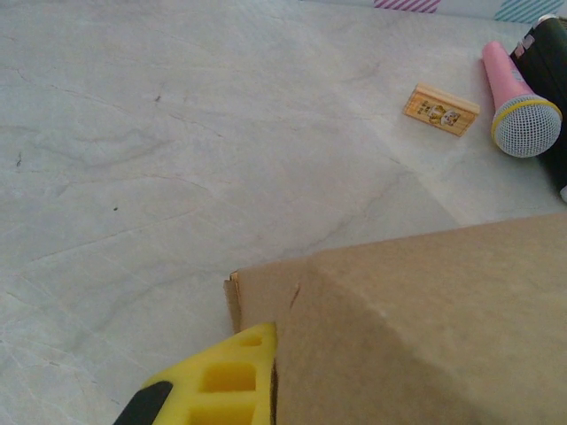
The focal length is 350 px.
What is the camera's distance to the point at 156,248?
226 millimetres

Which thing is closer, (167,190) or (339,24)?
(167,190)

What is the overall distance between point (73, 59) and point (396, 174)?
303 mm

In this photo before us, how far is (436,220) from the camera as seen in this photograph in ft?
0.89

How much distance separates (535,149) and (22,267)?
1.302ft

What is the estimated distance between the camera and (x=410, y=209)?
0.28 metres

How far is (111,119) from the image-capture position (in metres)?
0.28

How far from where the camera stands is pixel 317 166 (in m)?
0.28

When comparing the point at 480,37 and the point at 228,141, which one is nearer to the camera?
the point at 228,141

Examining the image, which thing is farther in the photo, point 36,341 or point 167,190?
point 167,190

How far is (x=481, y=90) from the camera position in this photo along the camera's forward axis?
37.7cm

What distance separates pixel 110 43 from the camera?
1.073 ft

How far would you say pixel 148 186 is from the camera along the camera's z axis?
250 mm

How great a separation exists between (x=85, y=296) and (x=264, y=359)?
17.2 centimetres

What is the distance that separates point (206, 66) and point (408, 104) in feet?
0.64

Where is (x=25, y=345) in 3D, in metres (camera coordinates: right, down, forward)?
(-0.136, 0.071, 0.185)

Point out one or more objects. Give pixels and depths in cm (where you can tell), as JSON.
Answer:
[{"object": "cardboard", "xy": [425, 328]}, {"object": "pink microphone", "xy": [518, 98], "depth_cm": 30.2}, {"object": "small wooden block", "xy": [442, 108], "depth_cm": 31.5}]

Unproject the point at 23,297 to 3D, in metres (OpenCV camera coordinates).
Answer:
(-0.147, 0.048, 0.198)
